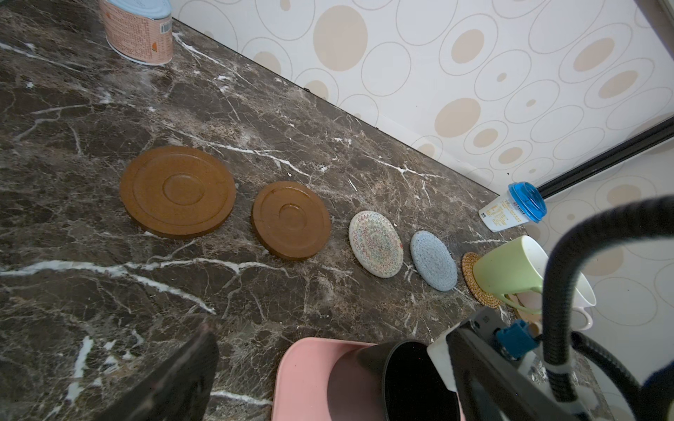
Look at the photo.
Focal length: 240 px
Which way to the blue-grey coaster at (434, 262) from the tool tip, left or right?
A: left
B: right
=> B
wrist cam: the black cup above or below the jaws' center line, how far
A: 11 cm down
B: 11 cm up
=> A
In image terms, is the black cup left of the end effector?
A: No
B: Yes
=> A
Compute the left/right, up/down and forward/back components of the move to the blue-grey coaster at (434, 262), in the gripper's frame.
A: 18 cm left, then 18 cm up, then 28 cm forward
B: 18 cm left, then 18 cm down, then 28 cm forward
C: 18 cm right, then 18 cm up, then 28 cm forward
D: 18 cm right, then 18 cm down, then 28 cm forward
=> D
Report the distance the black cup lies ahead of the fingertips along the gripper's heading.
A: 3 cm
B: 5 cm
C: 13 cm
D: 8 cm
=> B
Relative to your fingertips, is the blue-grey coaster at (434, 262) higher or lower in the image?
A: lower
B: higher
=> B
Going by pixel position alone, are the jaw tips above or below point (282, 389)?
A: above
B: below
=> A
